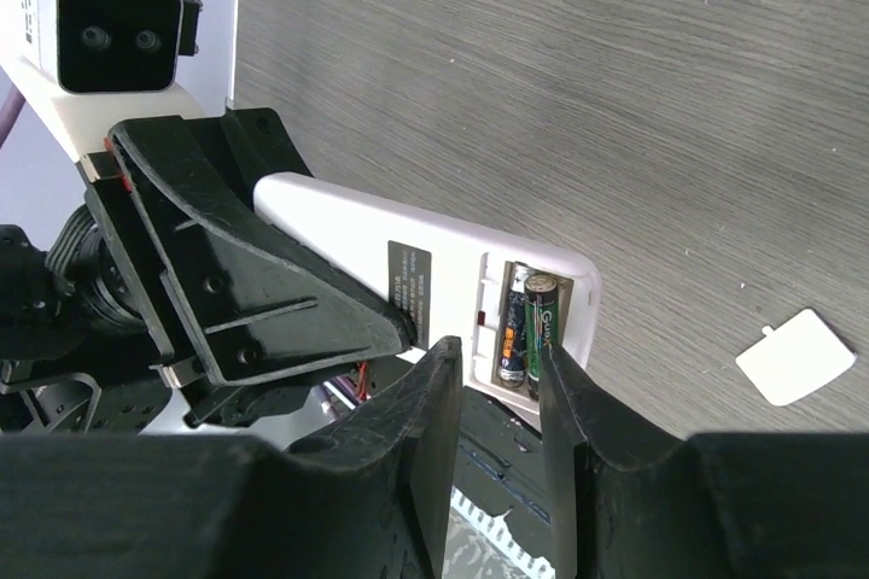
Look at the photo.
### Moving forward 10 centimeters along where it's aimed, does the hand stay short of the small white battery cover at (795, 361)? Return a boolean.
false

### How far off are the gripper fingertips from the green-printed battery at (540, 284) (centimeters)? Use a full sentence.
From the fingertips, the distance to the green-printed battery at (540, 284) comes to 2.2 centimeters.

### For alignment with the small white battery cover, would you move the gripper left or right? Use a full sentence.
Horizontally, the small white battery cover is offset from the gripper to the right.

